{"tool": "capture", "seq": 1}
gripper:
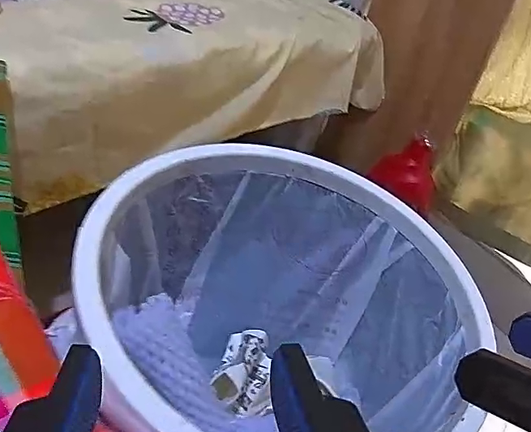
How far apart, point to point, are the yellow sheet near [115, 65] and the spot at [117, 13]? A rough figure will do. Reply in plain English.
Roughly 172 mm.
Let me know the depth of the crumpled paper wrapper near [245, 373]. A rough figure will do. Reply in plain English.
Depth: 322 mm.
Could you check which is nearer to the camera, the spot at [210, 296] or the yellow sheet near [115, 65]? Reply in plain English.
The spot at [210, 296], I think.
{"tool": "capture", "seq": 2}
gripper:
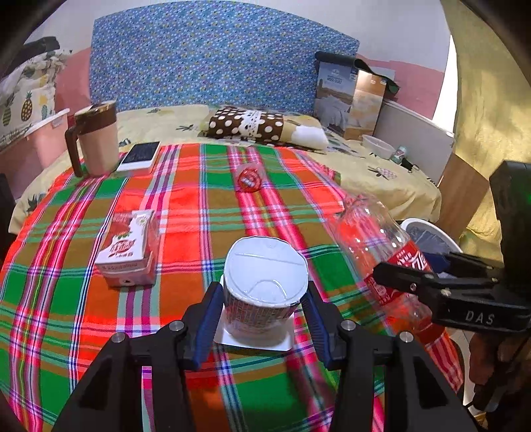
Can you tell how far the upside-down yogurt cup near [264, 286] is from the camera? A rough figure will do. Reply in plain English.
It's roughly 100 mm from the lens.
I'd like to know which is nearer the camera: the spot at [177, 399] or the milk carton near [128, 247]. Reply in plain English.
Closer: the spot at [177, 399]
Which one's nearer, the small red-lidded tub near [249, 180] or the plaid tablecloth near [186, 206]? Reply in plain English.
The plaid tablecloth, I think.
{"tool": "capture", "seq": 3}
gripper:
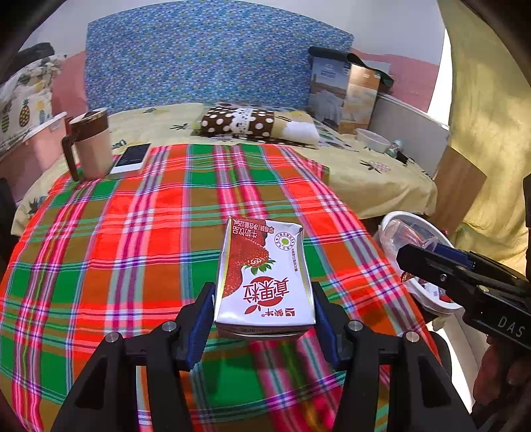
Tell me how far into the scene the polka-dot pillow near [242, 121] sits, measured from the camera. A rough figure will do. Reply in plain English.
Around 687 mm.
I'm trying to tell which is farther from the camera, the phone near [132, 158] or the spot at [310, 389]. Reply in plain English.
The phone near [132, 158] is farther.
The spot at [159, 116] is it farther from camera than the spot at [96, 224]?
Yes.
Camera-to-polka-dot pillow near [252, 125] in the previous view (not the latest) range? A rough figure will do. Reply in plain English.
Roughly 679 mm.
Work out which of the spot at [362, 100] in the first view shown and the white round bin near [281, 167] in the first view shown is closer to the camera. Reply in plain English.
The white round bin near [281, 167] in the first view shown is in front.
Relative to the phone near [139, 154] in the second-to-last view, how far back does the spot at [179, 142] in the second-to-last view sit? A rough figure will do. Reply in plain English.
My estimate is 304 mm.
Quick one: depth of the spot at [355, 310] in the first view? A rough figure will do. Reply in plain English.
Somewhere near 372 mm.
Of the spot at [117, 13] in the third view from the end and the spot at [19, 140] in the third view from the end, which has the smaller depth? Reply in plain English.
Pretty sure it's the spot at [19, 140] in the third view from the end.
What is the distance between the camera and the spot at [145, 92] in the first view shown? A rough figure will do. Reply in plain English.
627 mm or so.
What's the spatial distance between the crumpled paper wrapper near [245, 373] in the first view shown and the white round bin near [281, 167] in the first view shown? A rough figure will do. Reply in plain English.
The distance is about 143 mm.
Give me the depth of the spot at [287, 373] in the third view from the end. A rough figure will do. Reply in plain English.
It's about 106 mm away.
